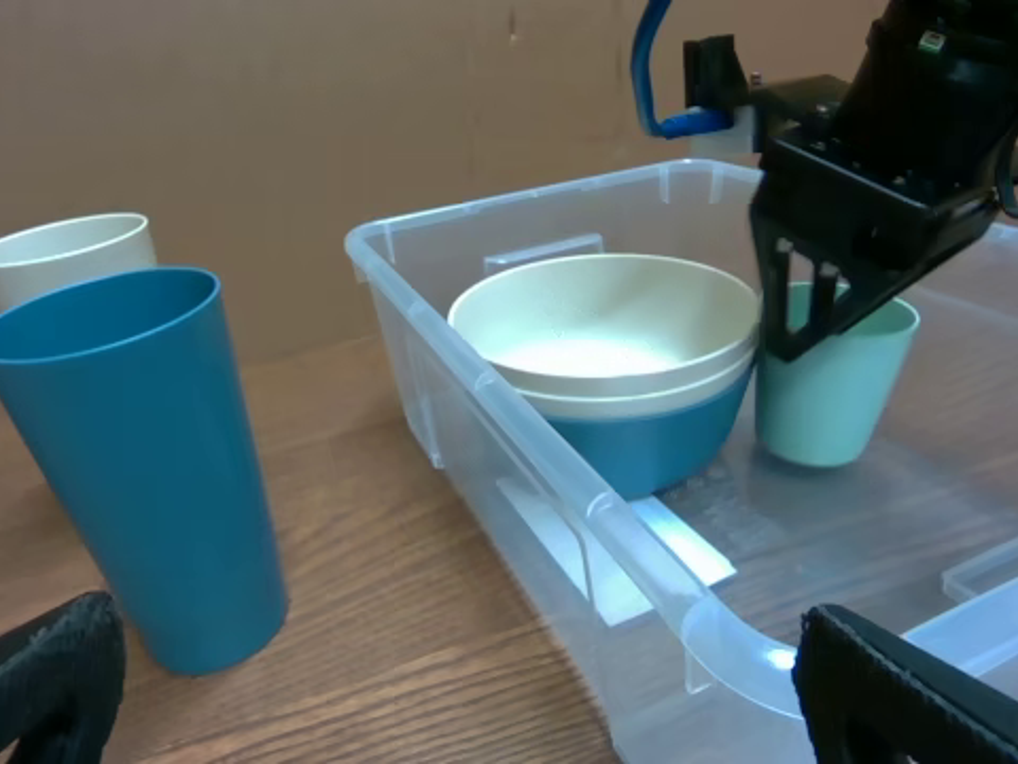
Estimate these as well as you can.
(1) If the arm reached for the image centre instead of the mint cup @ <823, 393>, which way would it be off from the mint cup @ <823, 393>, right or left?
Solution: Left
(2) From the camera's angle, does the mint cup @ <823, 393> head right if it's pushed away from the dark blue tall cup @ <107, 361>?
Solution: Yes
